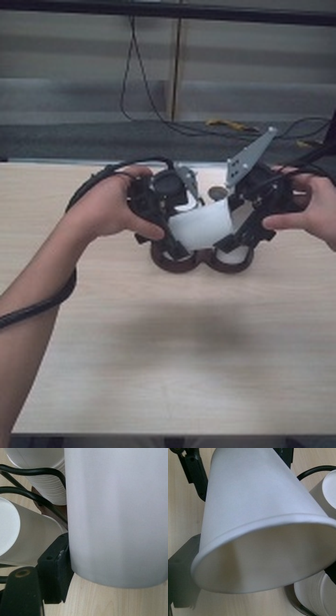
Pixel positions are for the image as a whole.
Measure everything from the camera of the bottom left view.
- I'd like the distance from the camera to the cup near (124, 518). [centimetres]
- 5.2 centimetres
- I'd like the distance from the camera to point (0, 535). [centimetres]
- 13.7 centimetres
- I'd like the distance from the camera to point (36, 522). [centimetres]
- 16.1 centimetres
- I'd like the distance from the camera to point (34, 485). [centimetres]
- 21.7 centimetres
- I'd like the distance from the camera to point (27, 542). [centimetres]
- 14.4 centimetres
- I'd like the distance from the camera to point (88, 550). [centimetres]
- 6.2 centimetres
